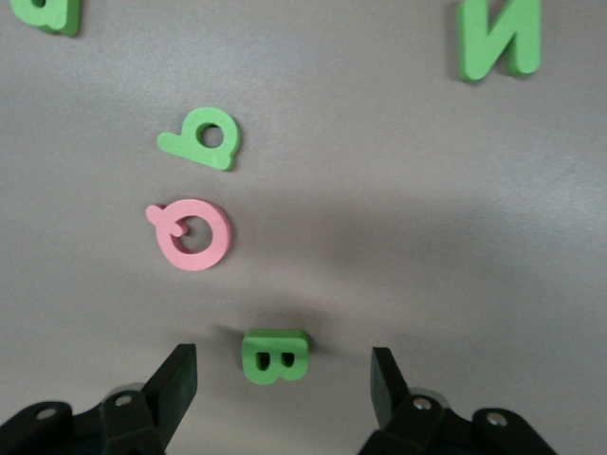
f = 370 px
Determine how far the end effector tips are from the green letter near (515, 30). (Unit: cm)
17.2
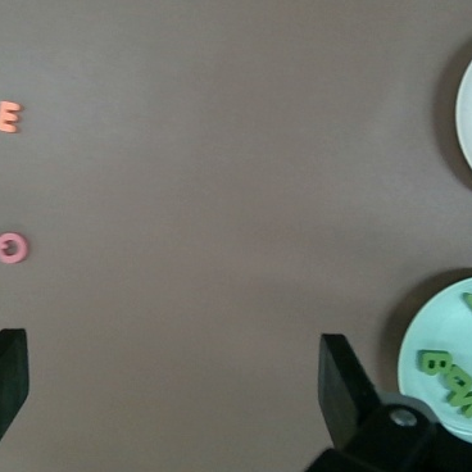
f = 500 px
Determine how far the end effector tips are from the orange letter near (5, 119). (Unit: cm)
42.9
